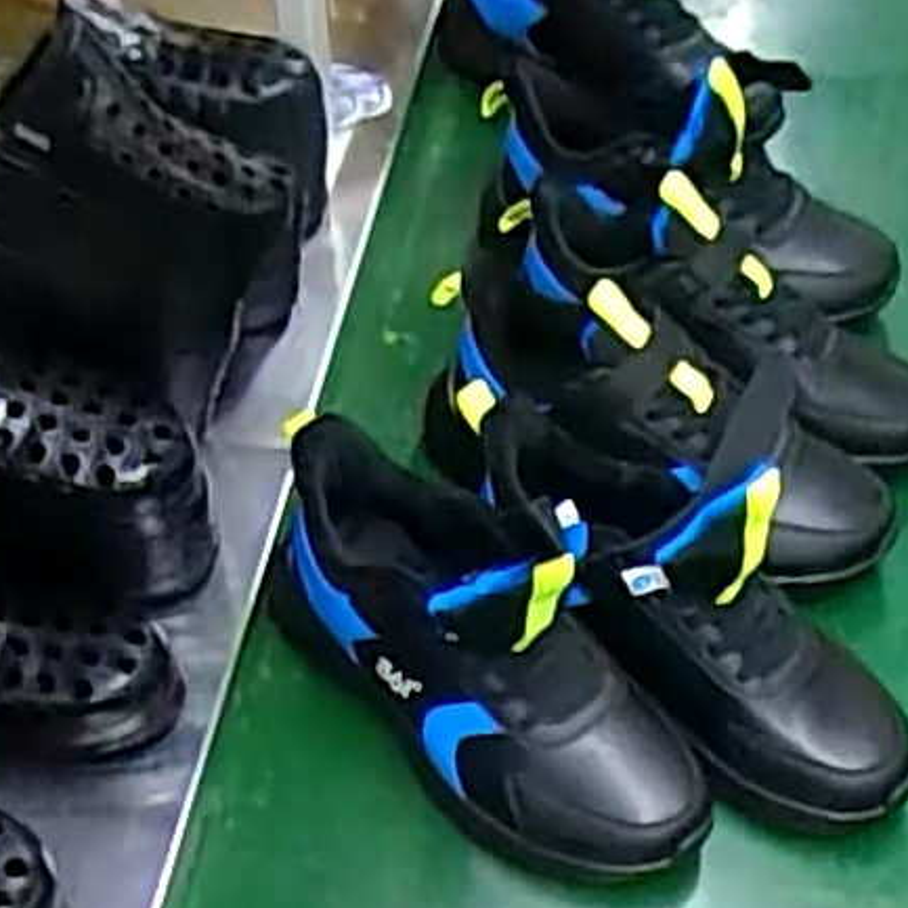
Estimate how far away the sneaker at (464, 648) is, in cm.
66.6
